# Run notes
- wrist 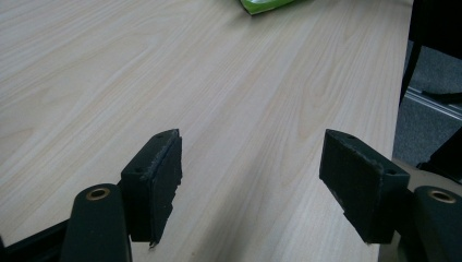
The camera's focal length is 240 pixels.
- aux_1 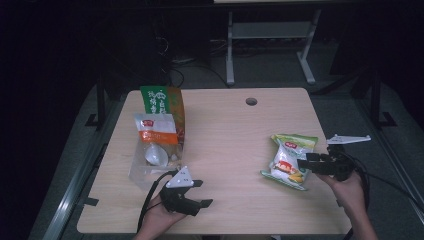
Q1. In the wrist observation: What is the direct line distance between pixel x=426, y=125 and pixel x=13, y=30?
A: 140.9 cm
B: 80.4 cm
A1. A

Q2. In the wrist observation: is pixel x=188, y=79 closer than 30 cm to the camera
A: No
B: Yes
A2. B

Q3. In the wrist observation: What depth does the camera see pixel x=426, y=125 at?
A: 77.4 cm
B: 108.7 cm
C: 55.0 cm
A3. B

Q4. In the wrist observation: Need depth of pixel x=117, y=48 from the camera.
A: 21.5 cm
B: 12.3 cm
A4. A

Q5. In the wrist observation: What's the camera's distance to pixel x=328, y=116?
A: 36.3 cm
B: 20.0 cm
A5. B

